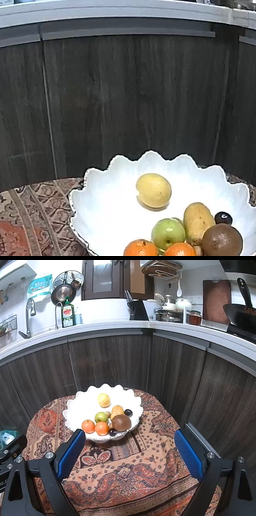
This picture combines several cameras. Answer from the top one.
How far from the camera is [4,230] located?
16.68 inches

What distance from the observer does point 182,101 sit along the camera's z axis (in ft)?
2.33

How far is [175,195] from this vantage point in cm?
50.3

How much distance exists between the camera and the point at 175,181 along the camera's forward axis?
0.51m

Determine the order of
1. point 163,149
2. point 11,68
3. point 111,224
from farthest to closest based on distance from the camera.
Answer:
point 163,149, point 11,68, point 111,224

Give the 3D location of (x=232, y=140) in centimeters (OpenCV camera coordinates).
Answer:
(27.2, 2.1, 74.6)

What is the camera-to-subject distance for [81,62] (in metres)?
0.58

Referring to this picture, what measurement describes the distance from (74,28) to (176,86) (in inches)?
10.63

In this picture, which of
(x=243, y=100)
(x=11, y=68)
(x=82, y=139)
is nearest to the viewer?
(x=11, y=68)

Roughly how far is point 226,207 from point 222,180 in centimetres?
5.0

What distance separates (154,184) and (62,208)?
0.523 feet

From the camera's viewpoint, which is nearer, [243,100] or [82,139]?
[82,139]

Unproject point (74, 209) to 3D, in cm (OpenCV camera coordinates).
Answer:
(-7.4, 11.1, 39.6)

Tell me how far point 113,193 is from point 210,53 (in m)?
0.43

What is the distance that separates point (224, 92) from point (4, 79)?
524 millimetres

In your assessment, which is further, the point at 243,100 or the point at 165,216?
the point at 243,100

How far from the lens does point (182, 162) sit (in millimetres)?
525

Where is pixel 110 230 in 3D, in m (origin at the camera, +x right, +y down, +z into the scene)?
(-0.025, 0.151, 0.423)

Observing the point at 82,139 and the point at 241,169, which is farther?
the point at 241,169

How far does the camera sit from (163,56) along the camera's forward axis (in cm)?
64.5

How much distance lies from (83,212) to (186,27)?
0.46 metres

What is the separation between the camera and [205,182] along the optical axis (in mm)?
499

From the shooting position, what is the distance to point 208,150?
31.96 inches
